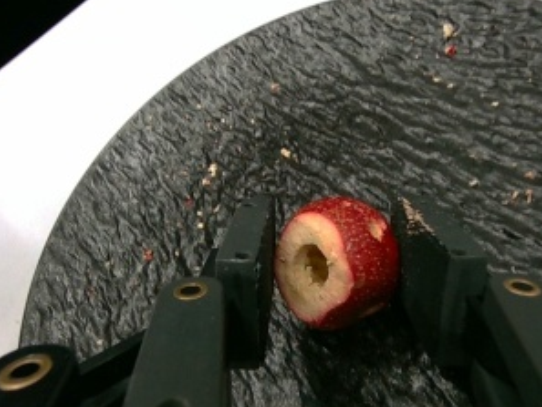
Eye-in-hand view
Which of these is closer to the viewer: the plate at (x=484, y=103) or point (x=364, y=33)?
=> the plate at (x=484, y=103)
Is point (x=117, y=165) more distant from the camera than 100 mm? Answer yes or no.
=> yes
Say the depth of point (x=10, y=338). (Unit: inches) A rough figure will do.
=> about 7 in
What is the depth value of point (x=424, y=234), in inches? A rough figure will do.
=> about 3 in
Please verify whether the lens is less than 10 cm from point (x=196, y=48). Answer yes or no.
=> no
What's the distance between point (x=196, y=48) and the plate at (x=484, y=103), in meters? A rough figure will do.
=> about 0.20 m
